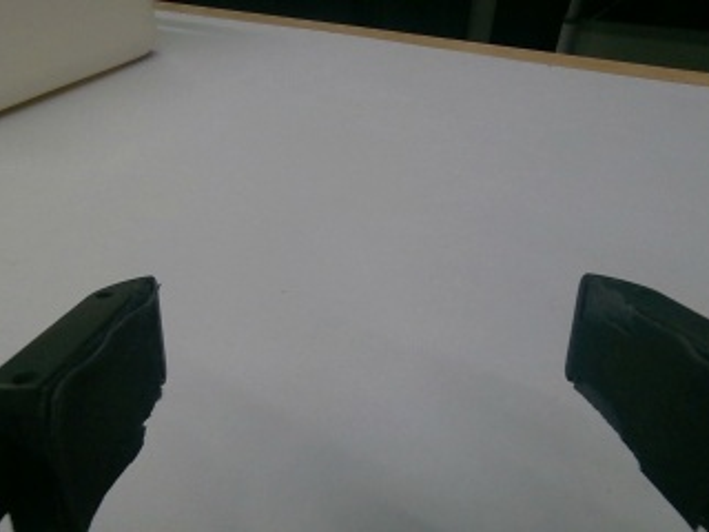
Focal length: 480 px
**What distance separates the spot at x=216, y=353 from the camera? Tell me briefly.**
From the lens, the spot at x=216, y=353 is about 16.7 cm away.

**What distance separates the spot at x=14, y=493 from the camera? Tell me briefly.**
From the lens, the spot at x=14, y=493 is about 6.0 cm away.

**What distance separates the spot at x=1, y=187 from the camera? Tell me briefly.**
From the lens, the spot at x=1, y=187 is about 24.8 cm away.

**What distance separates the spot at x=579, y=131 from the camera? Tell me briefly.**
From the lens, the spot at x=579, y=131 is about 30.0 cm away.

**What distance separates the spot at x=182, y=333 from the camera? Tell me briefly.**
From the lens, the spot at x=182, y=333 is about 17.3 cm away.

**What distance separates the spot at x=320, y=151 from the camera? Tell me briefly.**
From the lens, the spot at x=320, y=151 is about 27.9 cm away.

